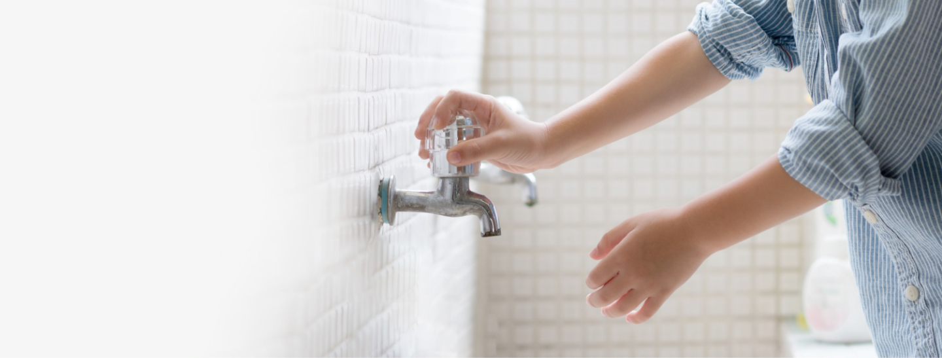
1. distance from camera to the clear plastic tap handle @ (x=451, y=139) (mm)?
711
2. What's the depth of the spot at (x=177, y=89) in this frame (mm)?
452
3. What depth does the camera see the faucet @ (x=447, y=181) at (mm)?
725
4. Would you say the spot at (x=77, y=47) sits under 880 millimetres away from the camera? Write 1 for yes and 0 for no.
1
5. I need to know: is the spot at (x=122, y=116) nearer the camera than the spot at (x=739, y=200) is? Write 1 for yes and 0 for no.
1
